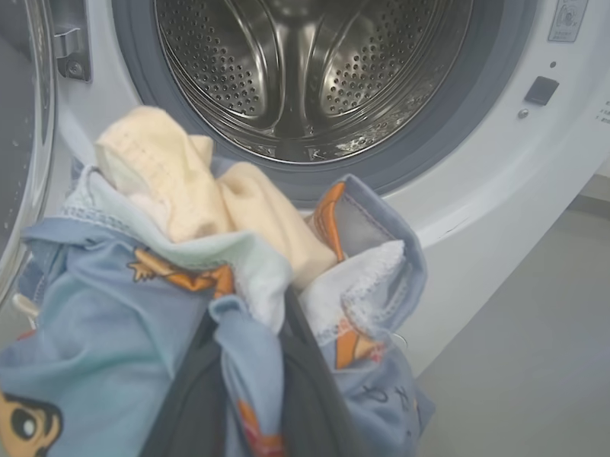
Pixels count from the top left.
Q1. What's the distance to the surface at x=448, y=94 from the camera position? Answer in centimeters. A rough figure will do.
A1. 36 cm from the camera.

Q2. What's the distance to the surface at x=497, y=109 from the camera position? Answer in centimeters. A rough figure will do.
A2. Approximately 35 cm.

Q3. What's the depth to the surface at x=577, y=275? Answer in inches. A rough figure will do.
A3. 40 in or so.

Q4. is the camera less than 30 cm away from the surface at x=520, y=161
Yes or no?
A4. no

